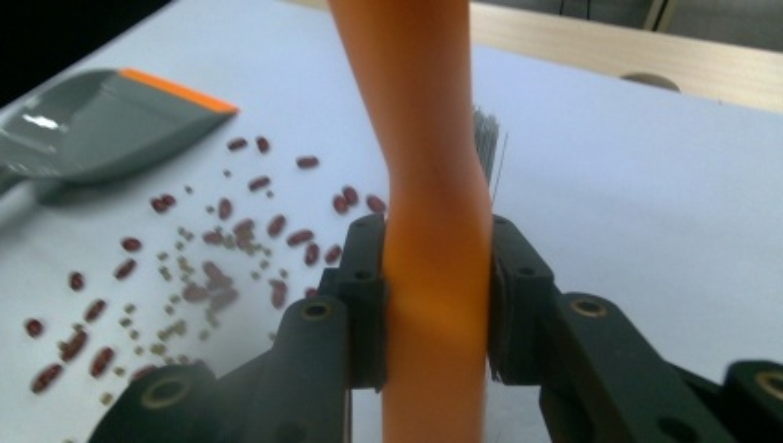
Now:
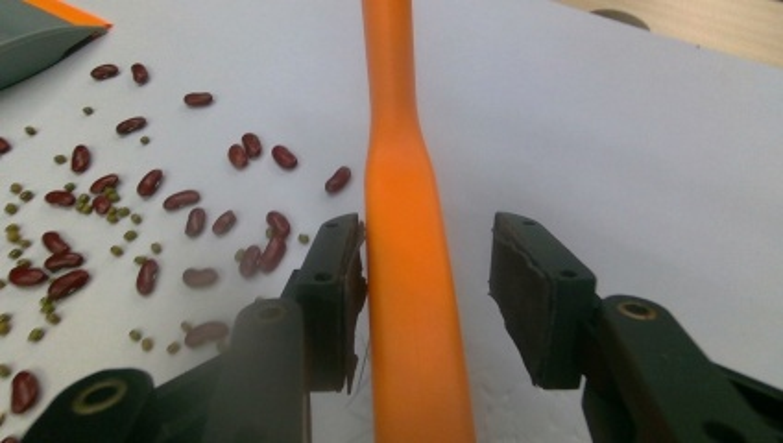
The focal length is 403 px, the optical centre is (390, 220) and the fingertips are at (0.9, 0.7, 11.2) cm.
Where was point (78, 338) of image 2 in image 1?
[232, 338]
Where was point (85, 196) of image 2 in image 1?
[229, 235]
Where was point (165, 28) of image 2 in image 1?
[278, 109]
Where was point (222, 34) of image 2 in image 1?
[322, 111]
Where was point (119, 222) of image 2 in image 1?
[255, 254]
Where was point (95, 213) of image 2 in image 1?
[237, 247]
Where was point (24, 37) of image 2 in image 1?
[187, 123]
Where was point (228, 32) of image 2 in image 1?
[326, 109]
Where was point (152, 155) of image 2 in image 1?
[275, 204]
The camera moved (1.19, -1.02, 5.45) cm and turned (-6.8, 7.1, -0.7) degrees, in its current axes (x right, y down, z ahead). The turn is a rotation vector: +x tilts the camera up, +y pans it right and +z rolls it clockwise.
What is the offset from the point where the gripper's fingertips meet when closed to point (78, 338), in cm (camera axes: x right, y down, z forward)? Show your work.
In image 1: (232, 338)
Lens distortion: small
Corrected for the turn = (232, 338) rotated by (6.8, -7.1, 0.7) degrees = (175, 291)
Disparity in x = 175 - 78 = 97 px
Pixels from centre = 175 - 390 = -215 px
Depth = (focal length · move right - pixels from centre · move ahead) / disparity = (403 · 1.19 - (-215) · 5.45) / 97 = (479.57 - (-1171.75)) / 97 = 1651.32 / 97 = 17.0 cm
Right of the camera ≈ -13.3 cm
Down from the camera ≈ 5.1 cm
From the fingertips = (right, down, depth) - fingertips = (-13.3, 5.1, 17.0) - (0.9, 0.7, 11.2) = (-14.2, 4.4, 5.8) cm
Would the fingertips close on that exact spot? no
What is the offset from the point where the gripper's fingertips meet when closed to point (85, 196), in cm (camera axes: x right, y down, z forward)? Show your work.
In image 1: (229, 235)
Lens distortion: small
Corrected for the turn = (229, 235) rotated by (6.8, -7.1, 0.7) degrees = (167, 184)
Disparity in x = 167 - 85 = 82 px
Pixels from centre = 167 - 390 = -223 px
Depth = (focal length · move right - pixels from centre · move ahead) / disparity = (403 · 1.19 - (-223) · 5.45) / 82 = (479.57 - (-1215.35)) / 82 = 1694.92 / 82 = 20.7 cm
Right of the camera ≈ -15.9 cm
Down from the camera ≈ -1.2 cm
From the fingertips = (right, down, depth) - fingertips = (-15.9, -1.2, 20.7) - (0.9, 0.7, 11.2) = (-16.8, -1.9, 9.5) cm
Would the fingertips close on that exact spot? no
